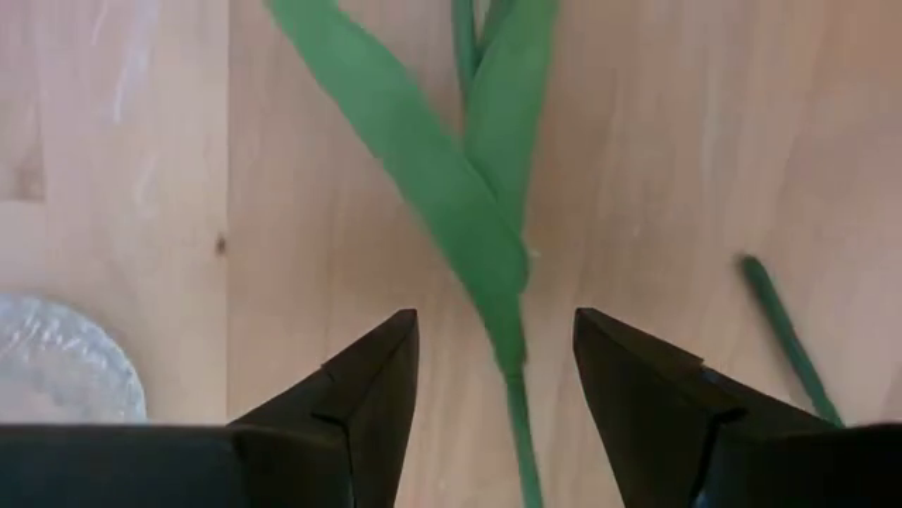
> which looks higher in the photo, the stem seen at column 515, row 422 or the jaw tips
the jaw tips
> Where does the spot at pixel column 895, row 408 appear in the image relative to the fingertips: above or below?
below
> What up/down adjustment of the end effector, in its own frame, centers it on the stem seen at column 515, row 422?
down by 0.031 metres
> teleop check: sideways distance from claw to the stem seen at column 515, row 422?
right by 0.007 metres
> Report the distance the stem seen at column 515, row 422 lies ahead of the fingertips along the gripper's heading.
about 0.007 metres
